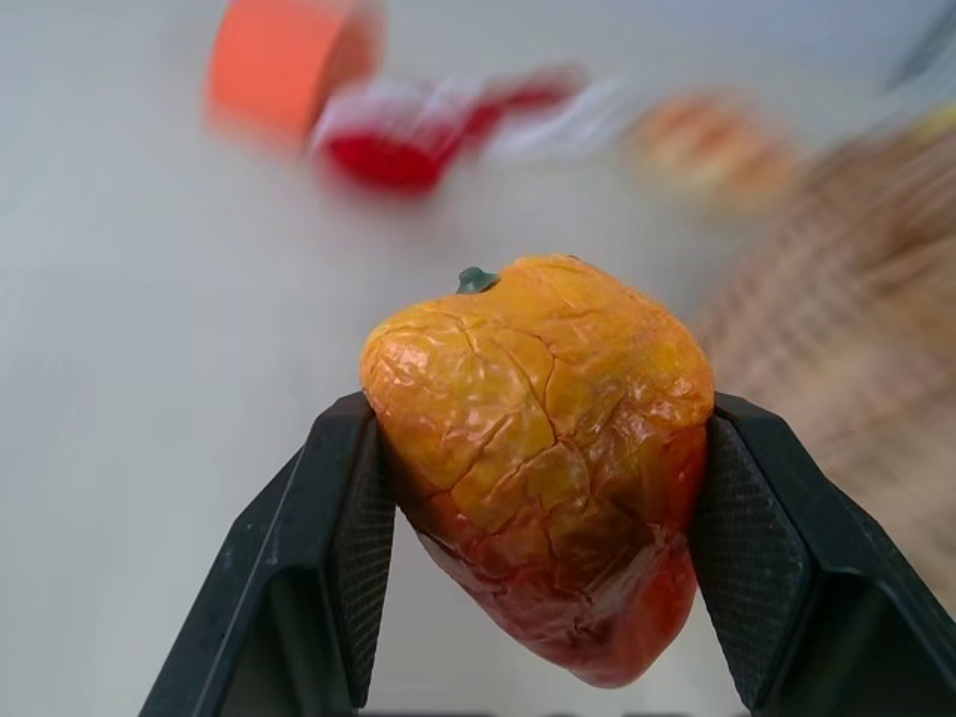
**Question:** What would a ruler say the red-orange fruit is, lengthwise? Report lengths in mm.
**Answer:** 67

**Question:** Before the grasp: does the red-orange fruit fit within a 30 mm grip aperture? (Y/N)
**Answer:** N

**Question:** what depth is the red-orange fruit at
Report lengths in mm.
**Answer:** 74

